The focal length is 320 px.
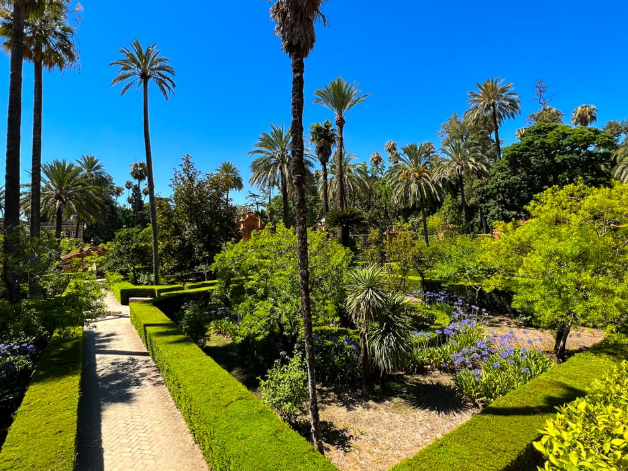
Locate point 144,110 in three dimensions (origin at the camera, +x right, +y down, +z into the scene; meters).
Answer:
(-11.44, -8.45, 20.49)

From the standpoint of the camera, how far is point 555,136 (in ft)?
102

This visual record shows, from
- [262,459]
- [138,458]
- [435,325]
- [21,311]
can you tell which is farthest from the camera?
[435,325]

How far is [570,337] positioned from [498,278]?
4.83 metres

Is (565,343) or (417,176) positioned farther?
(417,176)

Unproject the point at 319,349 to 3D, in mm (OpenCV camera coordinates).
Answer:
(107, 3512, 10400)

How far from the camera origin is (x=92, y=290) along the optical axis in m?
9.96

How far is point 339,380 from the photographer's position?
1001 centimetres

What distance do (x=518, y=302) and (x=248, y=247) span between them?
9339 mm

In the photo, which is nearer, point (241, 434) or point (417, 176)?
point (241, 434)

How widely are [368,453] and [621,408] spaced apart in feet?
16.5

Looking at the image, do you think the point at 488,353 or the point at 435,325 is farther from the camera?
the point at 435,325

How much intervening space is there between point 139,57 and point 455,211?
37.9 metres

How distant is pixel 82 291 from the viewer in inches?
374

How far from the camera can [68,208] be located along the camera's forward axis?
83.4ft

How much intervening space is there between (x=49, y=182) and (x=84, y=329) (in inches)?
637

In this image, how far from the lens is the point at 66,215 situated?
86.0ft

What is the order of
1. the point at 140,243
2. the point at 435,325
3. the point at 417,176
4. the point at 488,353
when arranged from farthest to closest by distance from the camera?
the point at 417,176, the point at 140,243, the point at 435,325, the point at 488,353

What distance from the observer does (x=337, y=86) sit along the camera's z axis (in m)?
22.2

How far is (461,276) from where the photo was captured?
17.8m

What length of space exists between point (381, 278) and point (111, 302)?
2131 cm

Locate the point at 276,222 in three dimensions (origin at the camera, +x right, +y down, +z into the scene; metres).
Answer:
(-4.78, -1.78, 39.85)

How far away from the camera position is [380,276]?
391 inches
